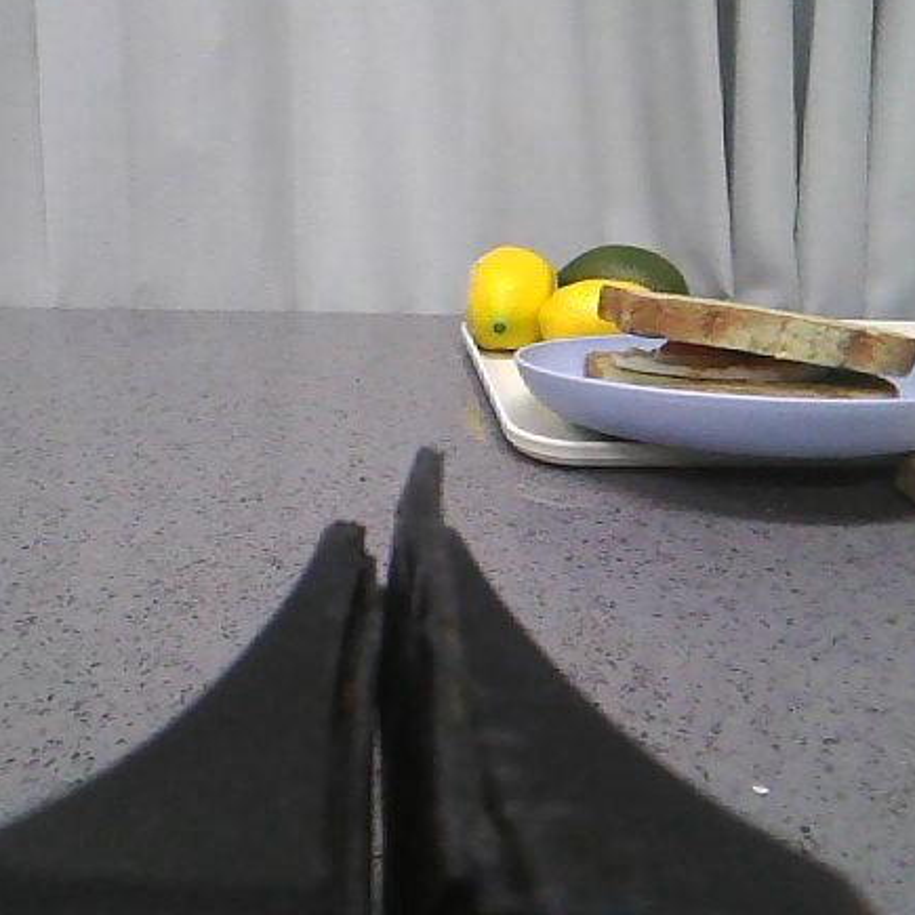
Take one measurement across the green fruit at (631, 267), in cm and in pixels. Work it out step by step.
Physical size: about 7.3 cm
Edges: (567, 263), (681, 271)
Size in the image = sqrt((681 - 567)^2 + (271 - 263)^2) = 114 px
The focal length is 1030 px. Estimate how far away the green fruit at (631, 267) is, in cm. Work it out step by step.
Distance from the camera = focal length * physical size / size in the image = 1030 * 7.3 / 114 = 66.0 cm
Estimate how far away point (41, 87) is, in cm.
74.0
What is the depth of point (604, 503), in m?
0.451
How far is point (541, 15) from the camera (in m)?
0.748
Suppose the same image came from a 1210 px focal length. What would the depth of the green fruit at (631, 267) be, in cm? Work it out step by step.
Distance from the camera = focal length * physical size / size in the image = 1210 * 7.3 / 114 = 77.5 cm
